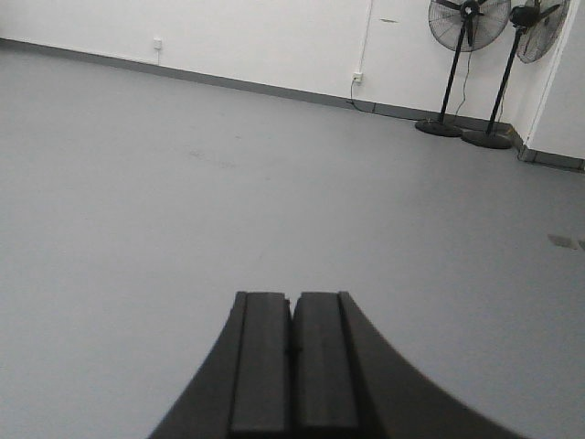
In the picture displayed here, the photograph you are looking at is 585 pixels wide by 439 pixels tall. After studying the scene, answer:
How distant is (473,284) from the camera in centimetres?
181.1

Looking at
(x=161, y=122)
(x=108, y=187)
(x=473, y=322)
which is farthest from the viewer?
(x=161, y=122)

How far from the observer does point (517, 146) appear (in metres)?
3.628

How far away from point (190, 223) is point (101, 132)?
1.391m

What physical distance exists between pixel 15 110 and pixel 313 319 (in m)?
3.727

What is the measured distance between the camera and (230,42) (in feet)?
14.681

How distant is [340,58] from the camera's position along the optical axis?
422.4 cm

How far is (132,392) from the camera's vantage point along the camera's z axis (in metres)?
1.184

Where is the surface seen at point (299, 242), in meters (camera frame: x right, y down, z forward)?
(0.038, 0.162, 1.955)

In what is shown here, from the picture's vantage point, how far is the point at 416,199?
2519 mm

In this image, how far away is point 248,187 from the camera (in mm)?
2422

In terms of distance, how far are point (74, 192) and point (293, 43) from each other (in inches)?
110.65

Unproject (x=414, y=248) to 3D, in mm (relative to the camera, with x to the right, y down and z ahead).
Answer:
(557, 192, 2023)

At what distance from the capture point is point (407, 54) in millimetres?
4036

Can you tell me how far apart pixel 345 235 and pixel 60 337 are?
47.28 inches

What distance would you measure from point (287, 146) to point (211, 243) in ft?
4.585

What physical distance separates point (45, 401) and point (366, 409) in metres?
1.293

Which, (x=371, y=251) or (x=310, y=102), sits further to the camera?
(x=310, y=102)

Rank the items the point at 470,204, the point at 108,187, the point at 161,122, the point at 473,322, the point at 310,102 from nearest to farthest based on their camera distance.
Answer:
1. the point at 473,322
2. the point at 108,187
3. the point at 470,204
4. the point at 161,122
5. the point at 310,102

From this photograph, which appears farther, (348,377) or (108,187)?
(108,187)

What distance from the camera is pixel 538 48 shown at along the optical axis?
3455 mm

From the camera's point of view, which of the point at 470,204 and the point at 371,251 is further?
the point at 470,204

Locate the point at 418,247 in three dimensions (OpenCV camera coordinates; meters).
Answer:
(0.577, 0.188, 2.035)
